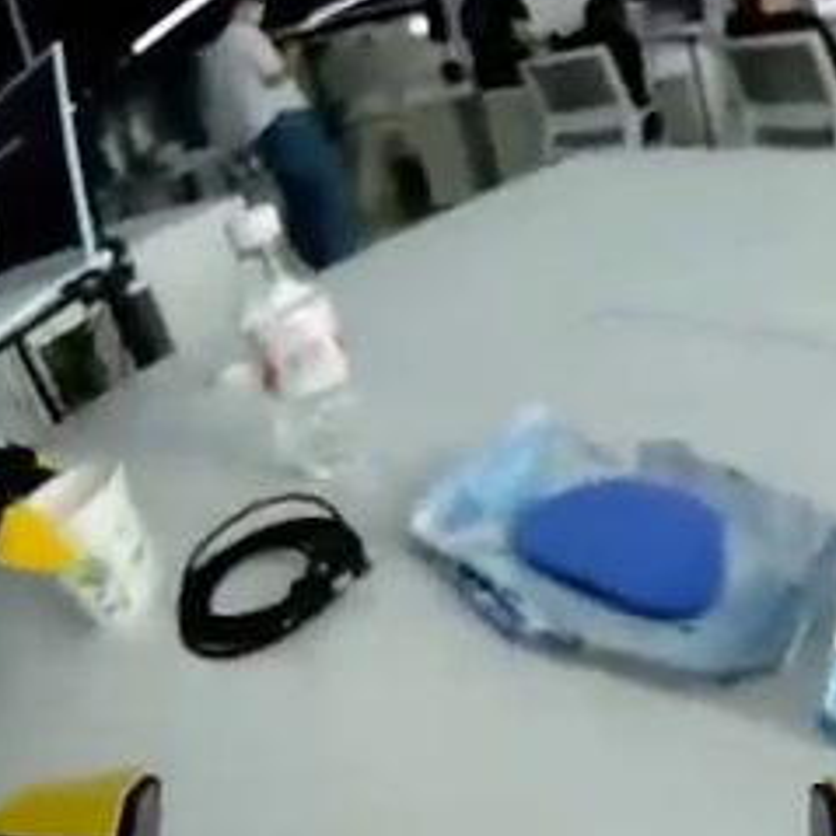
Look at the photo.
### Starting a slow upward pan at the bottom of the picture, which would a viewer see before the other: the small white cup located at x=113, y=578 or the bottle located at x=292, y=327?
the small white cup

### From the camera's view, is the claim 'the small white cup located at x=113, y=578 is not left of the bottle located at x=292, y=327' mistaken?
yes

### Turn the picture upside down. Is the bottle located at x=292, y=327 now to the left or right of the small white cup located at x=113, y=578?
left

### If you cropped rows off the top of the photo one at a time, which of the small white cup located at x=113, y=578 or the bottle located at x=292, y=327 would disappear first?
the bottle

